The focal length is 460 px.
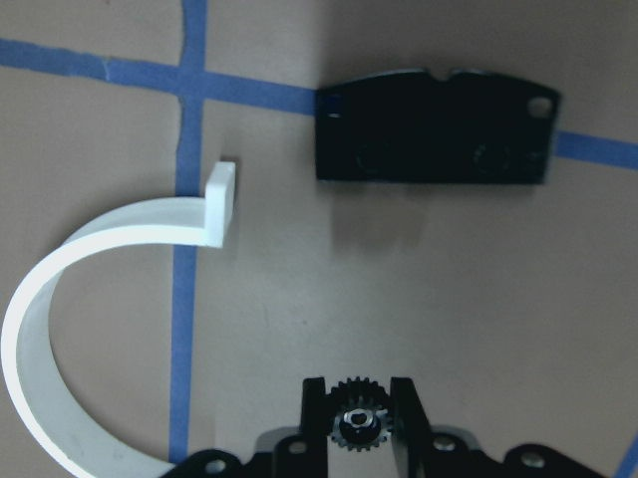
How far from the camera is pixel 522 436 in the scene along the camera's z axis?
9.12 inches

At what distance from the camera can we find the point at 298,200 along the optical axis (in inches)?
7.19

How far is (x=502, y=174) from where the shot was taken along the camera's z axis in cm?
17.3

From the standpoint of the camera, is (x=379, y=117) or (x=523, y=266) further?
(x=523, y=266)

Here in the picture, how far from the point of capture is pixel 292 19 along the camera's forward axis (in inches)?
6.17

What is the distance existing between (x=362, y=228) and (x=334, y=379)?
79 millimetres

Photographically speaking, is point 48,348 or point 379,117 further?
point 48,348

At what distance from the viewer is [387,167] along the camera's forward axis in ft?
0.56

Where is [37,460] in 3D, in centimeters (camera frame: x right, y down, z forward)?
(-15.2, 11.8, 24.4)

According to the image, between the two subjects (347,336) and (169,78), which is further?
(347,336)

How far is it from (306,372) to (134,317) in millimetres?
82

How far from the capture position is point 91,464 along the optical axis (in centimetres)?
22.4

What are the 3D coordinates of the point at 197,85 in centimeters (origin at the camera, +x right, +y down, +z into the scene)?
(-4.5, -5.5, 16.6)

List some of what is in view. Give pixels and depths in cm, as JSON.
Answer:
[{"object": "small black toothed bearing gear", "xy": [359, 429], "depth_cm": 15.3}, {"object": "flat black plate", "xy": [433, 128], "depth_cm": 16.5}, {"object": "white arc strip", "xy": [84, 248], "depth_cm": 16.8}]

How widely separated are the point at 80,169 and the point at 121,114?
29 mm

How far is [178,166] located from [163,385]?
110 millimetres

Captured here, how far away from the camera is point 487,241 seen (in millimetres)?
189

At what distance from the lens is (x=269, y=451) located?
0.431ft
